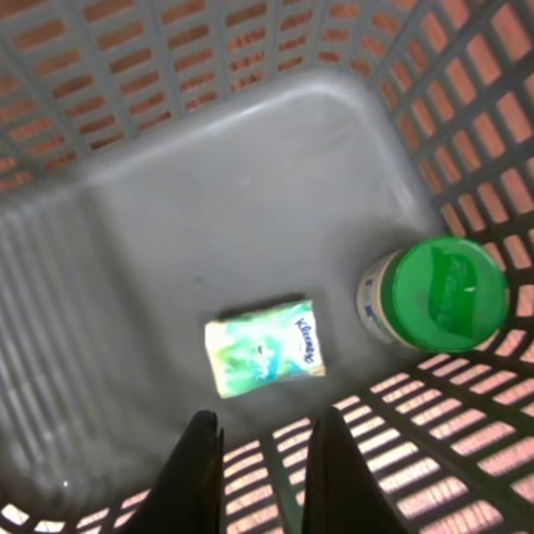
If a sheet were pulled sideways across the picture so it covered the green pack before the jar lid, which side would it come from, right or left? Left.
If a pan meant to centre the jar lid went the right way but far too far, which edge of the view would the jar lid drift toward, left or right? Left.
